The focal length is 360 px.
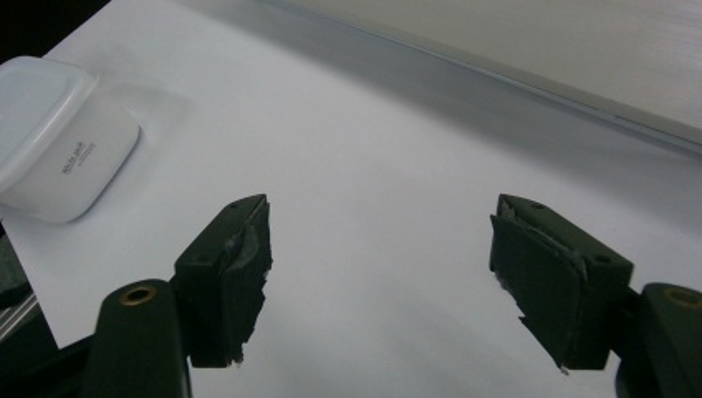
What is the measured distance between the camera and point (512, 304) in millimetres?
171

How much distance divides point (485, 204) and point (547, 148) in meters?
0.047

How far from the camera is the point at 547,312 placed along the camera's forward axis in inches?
3.09

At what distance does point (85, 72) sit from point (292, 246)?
0.202 m

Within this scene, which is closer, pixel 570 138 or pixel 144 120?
pixel 570 138

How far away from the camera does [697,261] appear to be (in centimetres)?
15.6

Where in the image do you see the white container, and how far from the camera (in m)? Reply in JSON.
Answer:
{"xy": [62, 140], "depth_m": 0.246}

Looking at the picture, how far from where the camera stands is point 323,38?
295mm

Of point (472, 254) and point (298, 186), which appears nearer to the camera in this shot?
point (472, 254)

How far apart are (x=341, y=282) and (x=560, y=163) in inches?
5.33

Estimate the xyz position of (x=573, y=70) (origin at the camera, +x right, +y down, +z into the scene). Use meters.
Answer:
(0.125, -0.072, 0.199)

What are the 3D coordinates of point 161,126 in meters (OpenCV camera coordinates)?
(-0.160, -0.062, 0.304)

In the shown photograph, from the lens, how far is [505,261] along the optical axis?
0.095m

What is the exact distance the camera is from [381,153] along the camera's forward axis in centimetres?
23.0

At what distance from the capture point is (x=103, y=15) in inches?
16.83

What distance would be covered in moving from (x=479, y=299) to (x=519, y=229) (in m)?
0.100

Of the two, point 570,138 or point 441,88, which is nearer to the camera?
point 570,138

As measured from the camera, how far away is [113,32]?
403 millimetres
